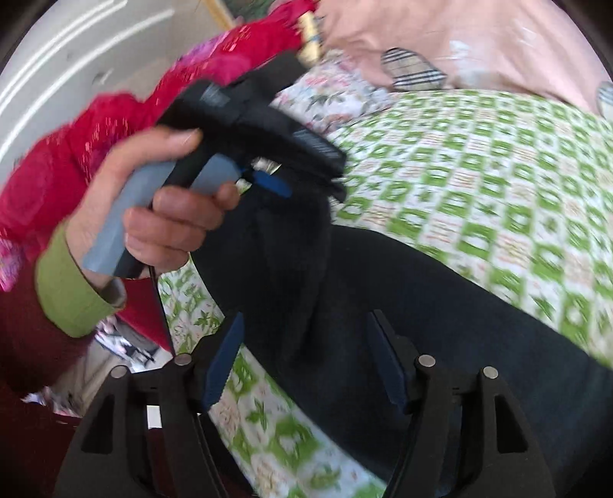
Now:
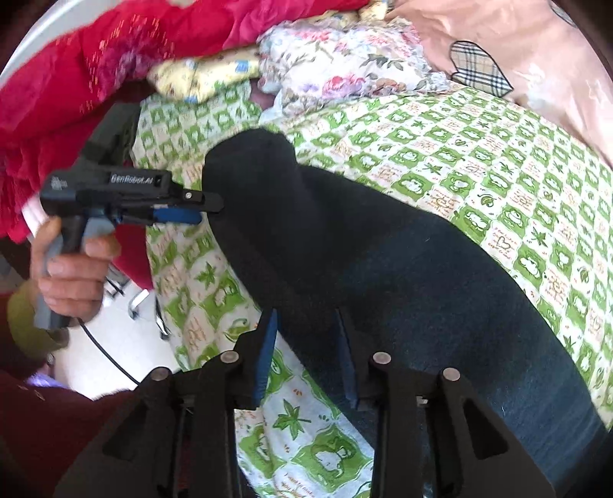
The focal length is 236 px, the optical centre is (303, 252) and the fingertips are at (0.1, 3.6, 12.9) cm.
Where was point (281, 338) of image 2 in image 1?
[244, 346]
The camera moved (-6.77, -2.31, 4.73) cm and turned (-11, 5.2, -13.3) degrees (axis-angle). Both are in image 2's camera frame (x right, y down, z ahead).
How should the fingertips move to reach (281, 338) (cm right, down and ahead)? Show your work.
In image 1: (244, 346)
Lens distortion: too large to triangulate
Estimated depth ≈ 16.3 cm
Right of the camera ≈ -1.6 cm
Down from the camera ≈ 6.2 cm
Offset = (right, down, depth) − fingertips = (-1.6, 6.2, 16.3) − (0.1, 3.6, 12.9) = (-1.7, 2.6, 3.4) cm
If I closed now, would that point be between the fingertips? no
